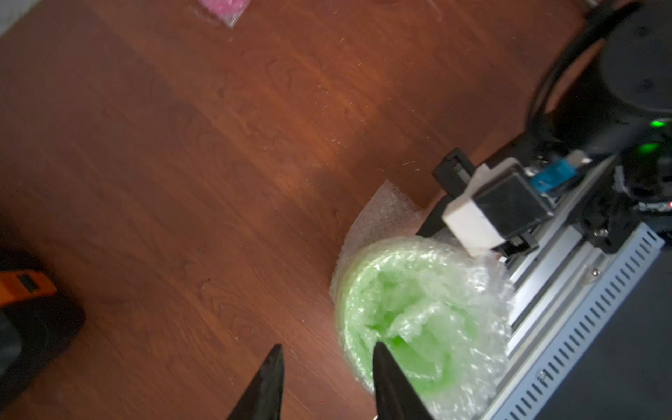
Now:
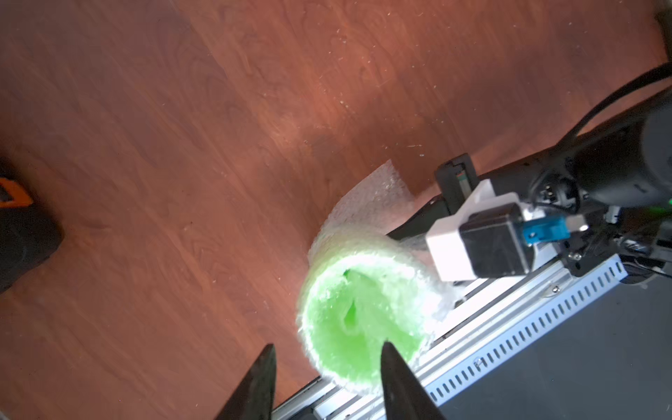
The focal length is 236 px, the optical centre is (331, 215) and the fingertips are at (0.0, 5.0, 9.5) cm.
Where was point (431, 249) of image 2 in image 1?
[451, 227]
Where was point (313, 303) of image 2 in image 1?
[352, 317]
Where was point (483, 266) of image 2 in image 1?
[507, 225]
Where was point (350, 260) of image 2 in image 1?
[380, 260]
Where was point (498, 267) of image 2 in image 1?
[521, 220]
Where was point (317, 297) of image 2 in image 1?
[355, 310]
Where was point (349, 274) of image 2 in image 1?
[383, 276]
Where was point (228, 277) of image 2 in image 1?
[250, 330]
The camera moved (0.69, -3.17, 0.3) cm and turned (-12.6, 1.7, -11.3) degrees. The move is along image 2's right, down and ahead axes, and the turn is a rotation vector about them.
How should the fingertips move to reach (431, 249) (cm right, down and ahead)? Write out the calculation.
Same point in image 1: (451, 227)
Lens distortion: small
Corrected for the turn = (451, 227) rotated by (12.6, -1.7, 11.3) degrees = (443, 198)
Shift in y = 198 − 249 = -51 px
Pixels from centre = 198 − 215 = -17 px
Depth = (focal length × move down − pixels from centre × move ahead) ÷ shift = (236 × (-3.17) − (-17) × 0.3) ÷ (-51) = (-748.12 − (-5.1)) ÷ (-51) = -743.02 ÷ (-51) = 14.6 cm
Right of the camera = (x − centre x) × depth ÷ focal length = (431 − 331) × 14.6 ÷ 236 = 6.2 cm
Down from the camera = (y − centre y) × depth ÷ focal length = (249 − 215) × 14.6 ÷ 236 = 2.1 cm
Offset = (right, down, depth) − fingertips = (6.2, 2.1, 14.6) − (0.0, 5.0, 9.5) = (6.2, -2.9, 5.1) cm
Is that point where the fingertips would close? no
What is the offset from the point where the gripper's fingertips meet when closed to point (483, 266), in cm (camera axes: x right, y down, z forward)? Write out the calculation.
Same point in image 1: (507, 225)
Lens distortion: small
Corrected for the turn = (507, 225) rotated by (12.6, -1.7, 11.3) degrees = (496, 207)
Shift in y = 207 − 266 = -59 px
Pixels from centre = 207 − 215 = -8 px
Depth = (focal length × move down − pixels from centre × move ahead) ÷ shift = (236 × (-3.17) − (-8) × 0.3) ÷ (-59) = (-748.12 − (-2.4)) ÷ (-59) = -745.72 ÷ (-59) = 12.6 cm
Right of the camera = (x − centre x) × depth ÷ focal length = (483 − 331) × 12.6 ÷ 236 = 8.1 cm
Down from the camera = (y − centre y) × depth ÷ focal length = (266 − 215) × 12.6 ÷ 236 = 2.7 cm
Offset = (right, down, depth) − fingertips = (8.1, 2.7, 12.6) − (0.0, 5.0, 9.5) = (8.1, -2.3, 3.1) cm
Is that point where the fingertips would close? no
